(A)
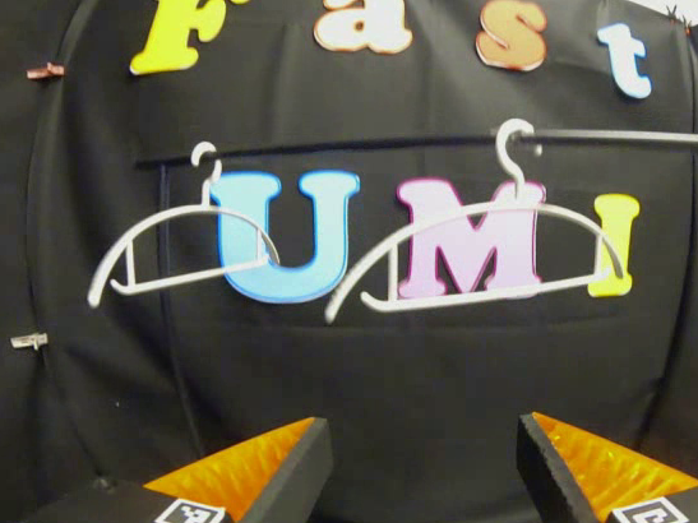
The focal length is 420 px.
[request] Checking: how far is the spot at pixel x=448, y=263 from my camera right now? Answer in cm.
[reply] Depth: 87 cm.
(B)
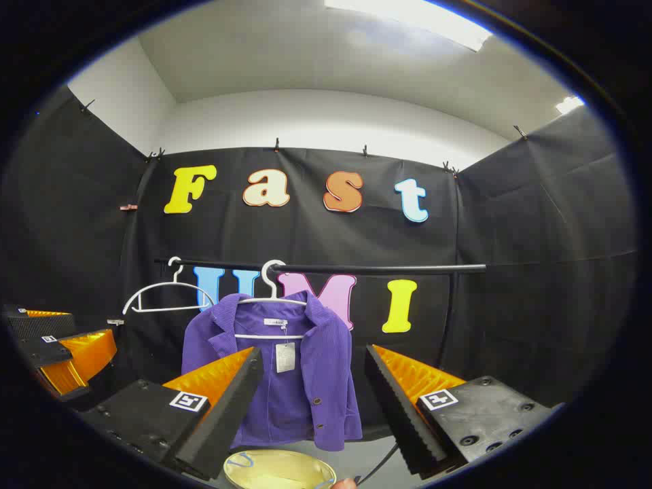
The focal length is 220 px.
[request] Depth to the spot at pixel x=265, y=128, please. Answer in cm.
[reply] Roughly 132 cm from the viewpoint.
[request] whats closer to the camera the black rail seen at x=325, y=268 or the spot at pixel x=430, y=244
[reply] the black rail seen at x=325, y=268
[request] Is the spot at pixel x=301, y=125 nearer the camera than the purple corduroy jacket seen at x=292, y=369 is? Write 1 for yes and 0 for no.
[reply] 0
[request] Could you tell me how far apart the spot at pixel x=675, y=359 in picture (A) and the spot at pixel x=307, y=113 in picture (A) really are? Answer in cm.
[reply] About 130 cm, straight-line.
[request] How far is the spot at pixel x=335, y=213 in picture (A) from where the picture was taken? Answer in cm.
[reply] About 86 cm.
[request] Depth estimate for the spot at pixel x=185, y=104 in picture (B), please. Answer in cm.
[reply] It's about 119 cm away.
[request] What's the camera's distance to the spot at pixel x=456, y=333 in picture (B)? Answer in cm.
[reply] It's about 95 cm away.
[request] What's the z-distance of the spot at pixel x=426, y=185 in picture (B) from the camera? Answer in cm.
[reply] The camera is 115 cm from the spot at pixel x=426, y=185 in picture (B).
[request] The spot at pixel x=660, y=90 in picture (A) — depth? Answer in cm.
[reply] Roughly 84 cm from the viewpoint.
